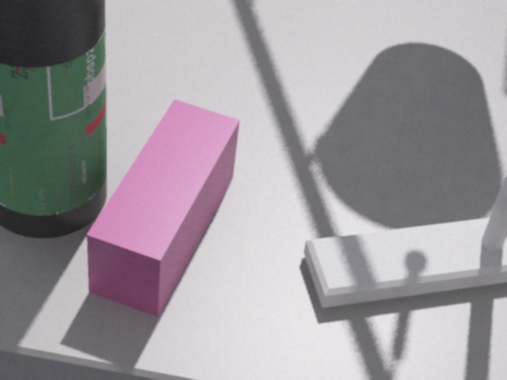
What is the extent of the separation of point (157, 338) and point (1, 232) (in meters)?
0.086

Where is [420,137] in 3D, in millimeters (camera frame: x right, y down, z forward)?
(82, -26, 515)

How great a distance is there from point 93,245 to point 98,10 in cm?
9.1

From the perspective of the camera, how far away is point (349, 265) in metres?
0.439

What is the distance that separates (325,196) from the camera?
0.482 meters

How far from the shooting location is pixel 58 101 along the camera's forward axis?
1.297 ft

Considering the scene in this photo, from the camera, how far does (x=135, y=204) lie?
0.419 meters

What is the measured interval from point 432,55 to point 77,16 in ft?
0.800

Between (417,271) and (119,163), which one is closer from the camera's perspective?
(417,271)

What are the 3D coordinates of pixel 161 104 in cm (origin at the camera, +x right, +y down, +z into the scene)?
(-4.5, -4.2, 51.4)

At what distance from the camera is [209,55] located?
0.542 metres

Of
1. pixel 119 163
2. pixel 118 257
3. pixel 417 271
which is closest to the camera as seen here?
pixel 118 257

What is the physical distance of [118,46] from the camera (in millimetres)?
540

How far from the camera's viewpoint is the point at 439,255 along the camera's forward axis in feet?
1.470

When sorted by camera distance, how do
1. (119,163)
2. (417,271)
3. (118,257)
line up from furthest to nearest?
(119,163), (417,271), (118,257)

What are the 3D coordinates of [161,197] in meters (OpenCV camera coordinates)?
(-0.037, 0.003, 0.423)

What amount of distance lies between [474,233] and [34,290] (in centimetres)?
18.9

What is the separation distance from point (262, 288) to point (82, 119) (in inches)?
4.08

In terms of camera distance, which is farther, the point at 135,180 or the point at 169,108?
the point at 169,108

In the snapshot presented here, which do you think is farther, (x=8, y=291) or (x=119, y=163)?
(x=119, y=163)

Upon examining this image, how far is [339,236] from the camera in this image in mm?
466

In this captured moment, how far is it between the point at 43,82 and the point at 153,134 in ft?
0.234

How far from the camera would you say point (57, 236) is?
45.0 cm
